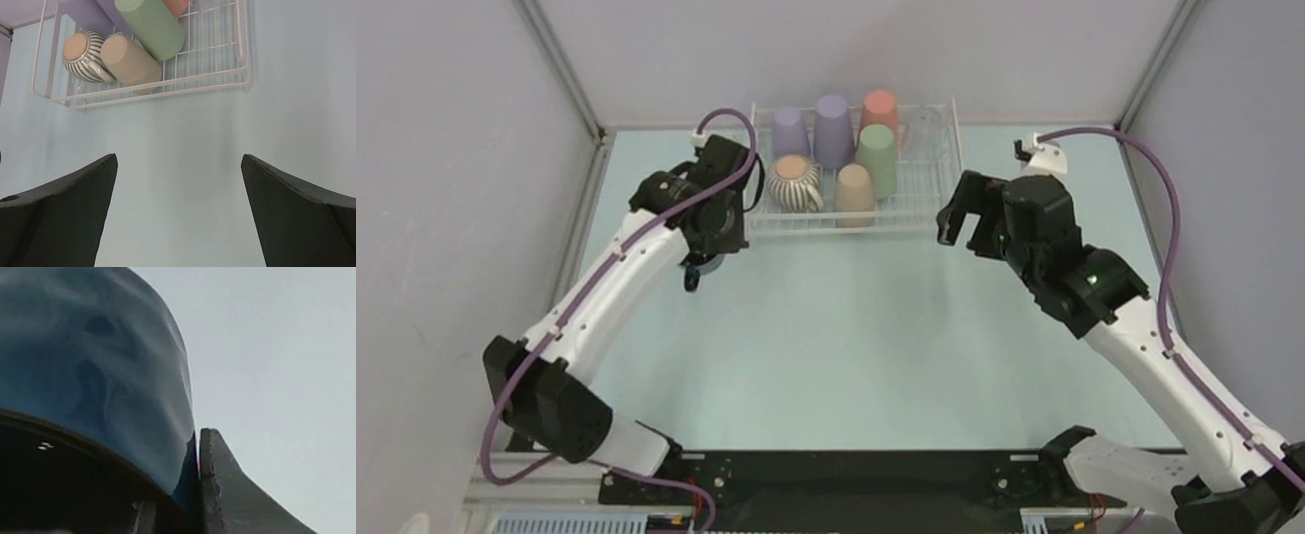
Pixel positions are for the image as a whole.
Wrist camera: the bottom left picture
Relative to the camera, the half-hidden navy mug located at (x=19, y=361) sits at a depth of 99 millimeters.
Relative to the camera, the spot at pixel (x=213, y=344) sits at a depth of 340 millimeters.
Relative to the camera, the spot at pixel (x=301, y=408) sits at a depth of 346 millimeters.
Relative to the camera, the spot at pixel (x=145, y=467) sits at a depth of 98 millimeters.
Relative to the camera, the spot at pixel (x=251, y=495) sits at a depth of 95 millimeters.
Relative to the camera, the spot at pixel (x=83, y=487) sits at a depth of 176 millimeters.
